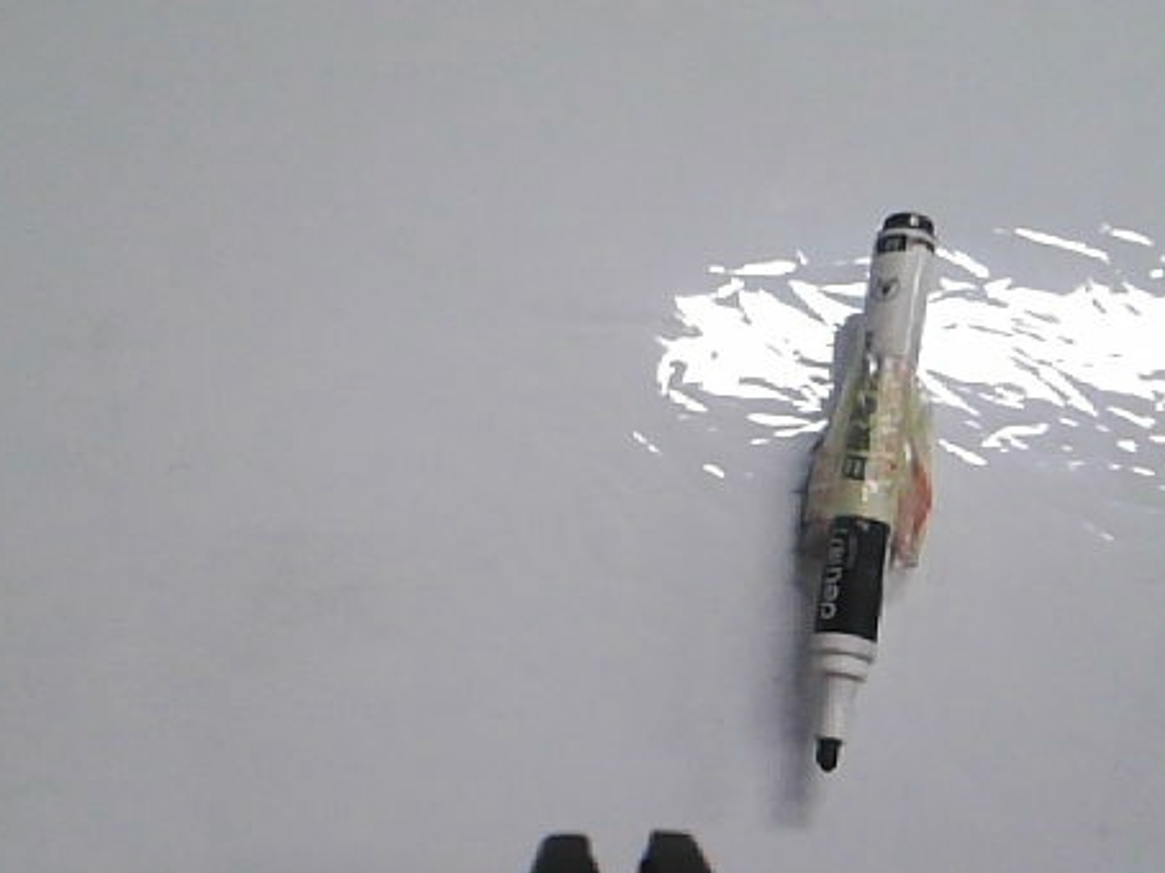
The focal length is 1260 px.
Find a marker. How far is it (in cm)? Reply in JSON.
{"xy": [868, 476], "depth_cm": 27.8}
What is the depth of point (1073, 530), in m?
0.312
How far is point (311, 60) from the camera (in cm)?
32.9
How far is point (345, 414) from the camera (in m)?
0.301
